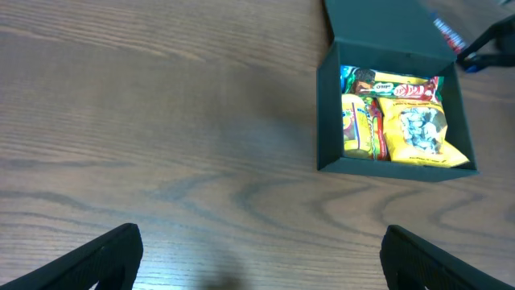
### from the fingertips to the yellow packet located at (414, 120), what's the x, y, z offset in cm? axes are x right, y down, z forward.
(22.7, -7.0, 28.5)

